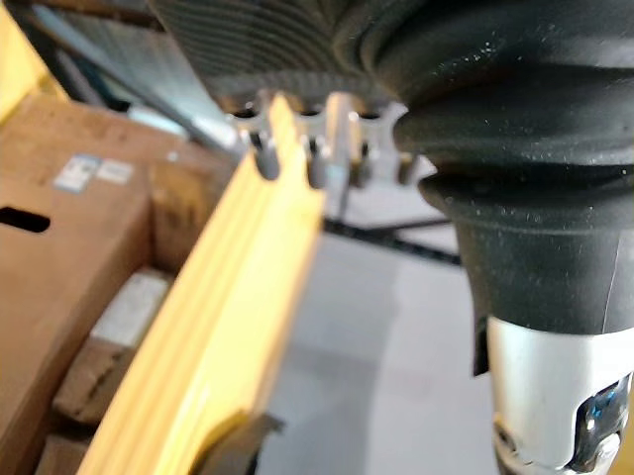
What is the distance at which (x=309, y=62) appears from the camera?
80mm

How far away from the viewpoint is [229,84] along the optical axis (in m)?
0.092

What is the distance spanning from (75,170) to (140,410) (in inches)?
15.55

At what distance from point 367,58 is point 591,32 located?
0.128 ft

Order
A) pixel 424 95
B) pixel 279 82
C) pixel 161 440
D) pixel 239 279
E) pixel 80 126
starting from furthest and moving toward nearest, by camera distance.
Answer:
pixel 80 126, pixel 239 279, pixel 161 440, pixel 279 82, pixel 424 95

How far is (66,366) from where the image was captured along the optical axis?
0.358 m

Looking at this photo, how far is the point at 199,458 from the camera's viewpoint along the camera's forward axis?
0.254 meters

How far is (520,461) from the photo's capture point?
8.1 cm

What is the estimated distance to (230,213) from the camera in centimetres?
27.4

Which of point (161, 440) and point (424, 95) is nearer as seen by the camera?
point (424, 95)

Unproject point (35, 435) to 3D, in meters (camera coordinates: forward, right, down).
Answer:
(0.332, -0.338, 0.215)

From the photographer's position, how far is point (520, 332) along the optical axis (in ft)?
0.212

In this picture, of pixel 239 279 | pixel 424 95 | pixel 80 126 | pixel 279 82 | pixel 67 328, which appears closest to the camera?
pixel 424 95

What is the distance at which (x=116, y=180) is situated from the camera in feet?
1.409

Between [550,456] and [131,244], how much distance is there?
1.584 ft

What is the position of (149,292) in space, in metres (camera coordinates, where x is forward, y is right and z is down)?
(0.422, -0.256, 0.063)

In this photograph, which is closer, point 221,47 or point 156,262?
point 221,47

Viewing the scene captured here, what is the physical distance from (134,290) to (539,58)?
0.492m

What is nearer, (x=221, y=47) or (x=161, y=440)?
(x=221, y=47)

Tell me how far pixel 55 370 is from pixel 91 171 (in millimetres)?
268

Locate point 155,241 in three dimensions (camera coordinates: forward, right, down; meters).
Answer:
(0.459, -0.270, -0.009)

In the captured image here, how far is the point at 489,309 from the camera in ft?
0.224

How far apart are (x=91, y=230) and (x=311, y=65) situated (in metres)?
0.443
